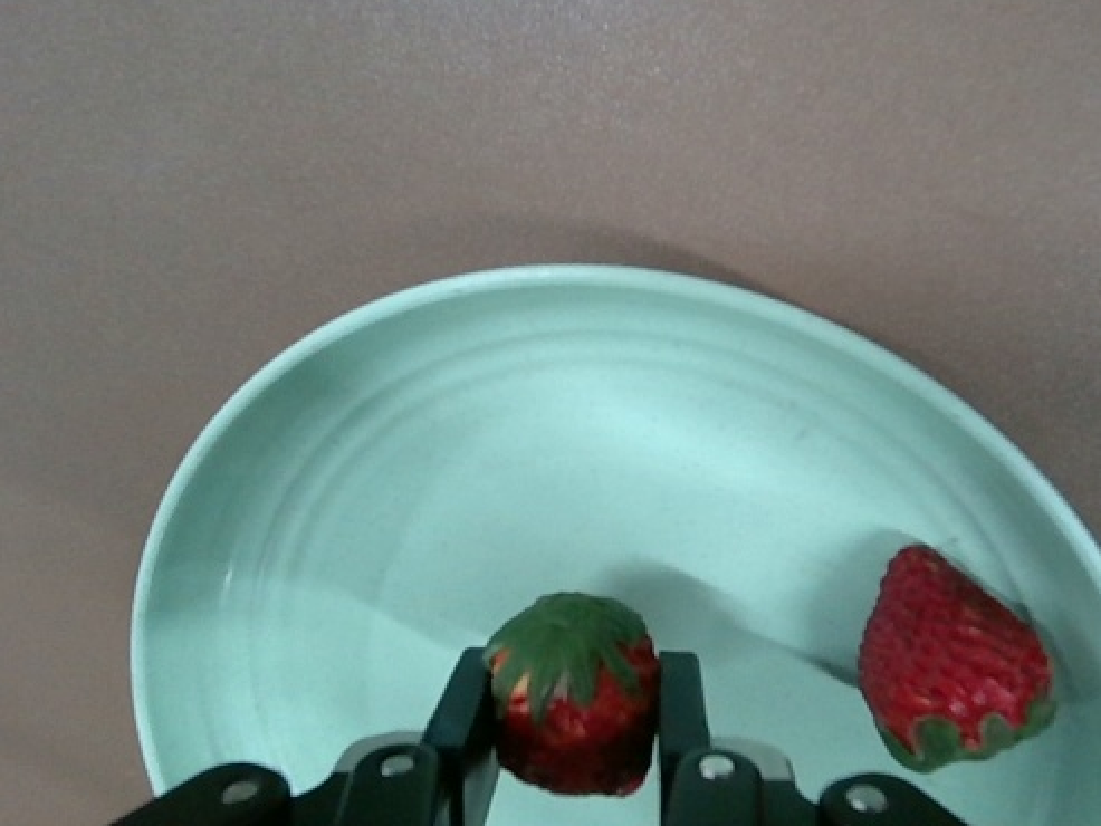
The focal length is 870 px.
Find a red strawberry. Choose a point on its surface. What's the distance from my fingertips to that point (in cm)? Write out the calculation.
Where the fingertips would meet: at (578, 734), depth ≈ 16.4 cm
Red strawberry: at (954, 670), depth ≈ 14.0 cm
Ahead = object depth - fingertip depth = 14.0 - 16.4 = -2.4 cm
Right of the fingertips ≈ 6.3 cm
Down from the fingertips ≈ -1.9 cm
Straight-line distance = sqrt(ahead^2 + right^2 + down^2) = sqrt((-2.4)^2 + 6.3^2 + (-1.9)^2) = 7.0 cm
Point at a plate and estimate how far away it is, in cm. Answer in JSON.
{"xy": [682, 447], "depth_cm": 16.5}
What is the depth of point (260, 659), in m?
0.190
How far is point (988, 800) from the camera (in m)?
0.166
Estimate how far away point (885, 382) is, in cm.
13.7
